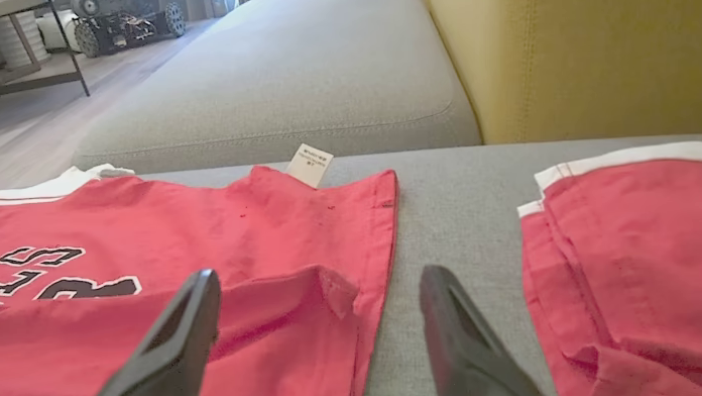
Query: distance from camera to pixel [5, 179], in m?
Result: Roughly 1.518m.
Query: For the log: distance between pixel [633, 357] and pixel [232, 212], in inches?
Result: That's roughly 9.9in.
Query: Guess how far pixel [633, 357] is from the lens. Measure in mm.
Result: Roughly 184mm.
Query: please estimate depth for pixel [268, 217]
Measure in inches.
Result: It's roughly 12.8in from the lens.
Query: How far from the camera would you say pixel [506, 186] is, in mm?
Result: The depth is 345mm.
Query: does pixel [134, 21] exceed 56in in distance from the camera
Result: Yes
